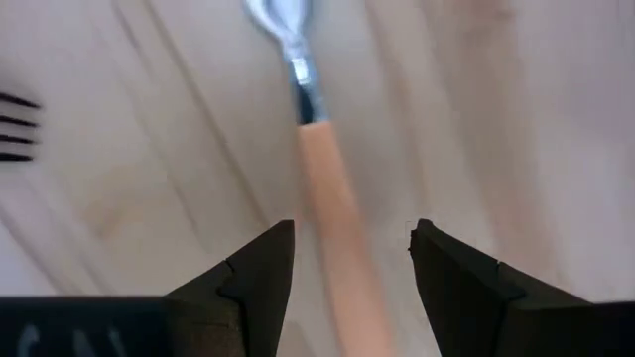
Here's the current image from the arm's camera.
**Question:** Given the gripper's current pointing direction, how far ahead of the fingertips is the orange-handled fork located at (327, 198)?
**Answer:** 0.5 in

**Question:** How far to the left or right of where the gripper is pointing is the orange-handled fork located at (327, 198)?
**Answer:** left 0.3 in

